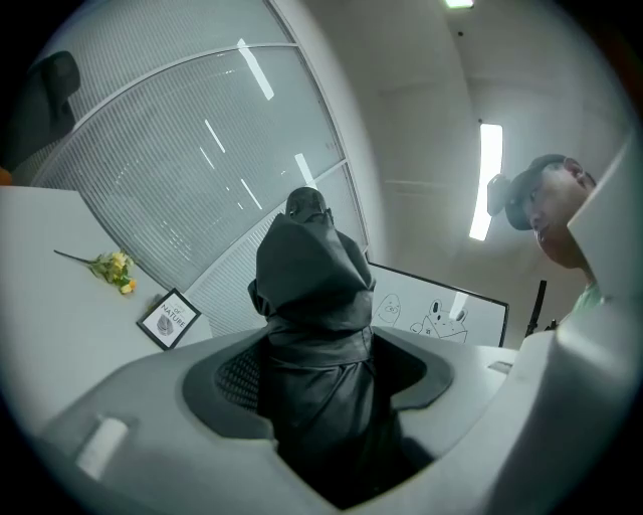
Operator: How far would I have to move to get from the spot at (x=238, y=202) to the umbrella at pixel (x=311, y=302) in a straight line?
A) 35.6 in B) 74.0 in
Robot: A
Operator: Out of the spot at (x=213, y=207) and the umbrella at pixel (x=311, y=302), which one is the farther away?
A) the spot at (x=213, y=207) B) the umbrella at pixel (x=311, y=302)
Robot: A
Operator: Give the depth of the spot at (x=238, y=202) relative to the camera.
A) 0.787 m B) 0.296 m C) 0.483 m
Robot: A
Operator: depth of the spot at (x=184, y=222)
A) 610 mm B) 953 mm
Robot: A
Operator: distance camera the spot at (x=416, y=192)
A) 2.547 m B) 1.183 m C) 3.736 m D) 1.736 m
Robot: D
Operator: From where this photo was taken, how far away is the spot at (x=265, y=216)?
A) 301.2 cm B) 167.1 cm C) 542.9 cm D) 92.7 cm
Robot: D
